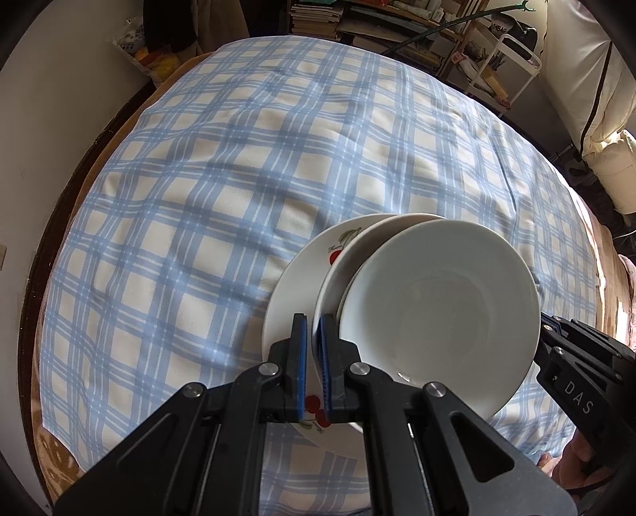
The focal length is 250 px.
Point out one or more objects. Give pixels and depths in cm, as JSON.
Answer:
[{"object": "checked cloth", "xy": [199, 199], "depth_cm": 19.4}, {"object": "stacked dishes", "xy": [398, 310], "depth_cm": 12.7}]

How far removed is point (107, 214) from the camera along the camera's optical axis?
0.640ft

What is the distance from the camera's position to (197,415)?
53 mm

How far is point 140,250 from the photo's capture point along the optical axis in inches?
6.98

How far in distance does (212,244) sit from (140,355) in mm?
114

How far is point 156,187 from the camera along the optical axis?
7.89 inches

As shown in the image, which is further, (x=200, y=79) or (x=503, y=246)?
(x=200, y=79)

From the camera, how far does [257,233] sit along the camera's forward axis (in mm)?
191

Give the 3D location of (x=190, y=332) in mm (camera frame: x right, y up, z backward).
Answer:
(-95, -57, -166)

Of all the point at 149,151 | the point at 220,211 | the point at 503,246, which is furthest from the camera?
the point at 149,151

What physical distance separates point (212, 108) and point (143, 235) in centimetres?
17.1

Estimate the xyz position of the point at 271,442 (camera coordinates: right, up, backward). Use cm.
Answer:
(-3.3, -14.2, -14.8)

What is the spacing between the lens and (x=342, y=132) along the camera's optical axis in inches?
8.74

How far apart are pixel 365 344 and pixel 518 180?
34.7 centimetres

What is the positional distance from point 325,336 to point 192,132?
0.249m

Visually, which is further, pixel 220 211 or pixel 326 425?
pixel 220 211

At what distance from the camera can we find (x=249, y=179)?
0.666 feet

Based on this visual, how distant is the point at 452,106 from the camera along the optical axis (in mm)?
285
